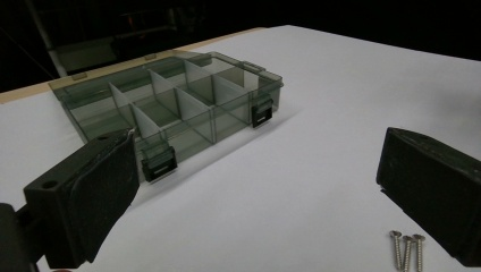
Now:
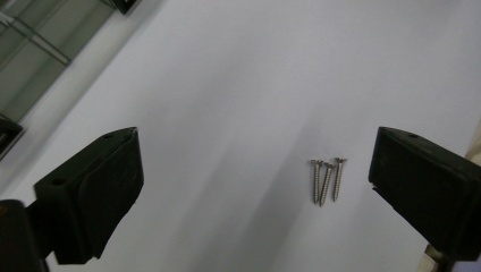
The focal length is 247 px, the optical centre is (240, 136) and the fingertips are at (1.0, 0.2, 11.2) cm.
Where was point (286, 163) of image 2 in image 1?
[362, 232]
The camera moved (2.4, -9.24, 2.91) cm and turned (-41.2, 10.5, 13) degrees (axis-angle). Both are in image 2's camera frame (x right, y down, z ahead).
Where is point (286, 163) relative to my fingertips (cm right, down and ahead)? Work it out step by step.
Same point in image 1: (362, 232)
Lens distortion: small
With the camera's turn undone = (362, 232) rotated by (41.2, -10.5, -13) degrees = (308, 23)
Disparity in y = 23 - 163 = -140 px
Pixels from centre = 23 - 136 = -113 px
Depth = (focal length * move down - pixels from centre * move ahead) / disparity = (247 * (-9.24) - (-113) * 2.91) / (-140) = (-2282.28 - (-328.83)) / (-140) = -1953.45 / (-140) = 14.0 cm
Right of the camera = (x - centre x) * depth / focal length = (286 - 240) * 14.0 / 247 = 2.6 cm
Down from the camera = (y - centre y) * depth / focal length = (163 - 136) * 14.0 / 247 = 1.5 cm
Offset = (right, down, depth) - fingertips = (2.6, 1.5, 14.0) - (1.0, 0.2, 11.2) = (1.6, 1.3, 2.8) cm
Between the fingers? no
